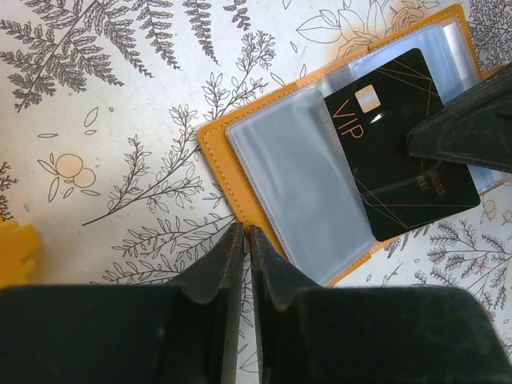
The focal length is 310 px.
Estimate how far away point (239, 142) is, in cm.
14.5
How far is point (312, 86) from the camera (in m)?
0.157
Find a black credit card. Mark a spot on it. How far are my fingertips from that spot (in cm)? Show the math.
Where the fingertips would meet: at (246, 232), depth ≈ 14.9 cm
Black credit card: at (408, 192), depth ≈ 15.9 cm
Ahead = object depth − fingertip depth = 15.9 − 14.9 = 1.0 cm
Right of the fingertips ≈ 8.3 cm
Down from the fingertips ≈ -1.9 cm
Straight-line distance = √(ahead² + right² + down²) = √(1.0² + 8.3² + (-1.9)²) = 8.6 cm
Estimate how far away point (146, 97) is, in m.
0.136
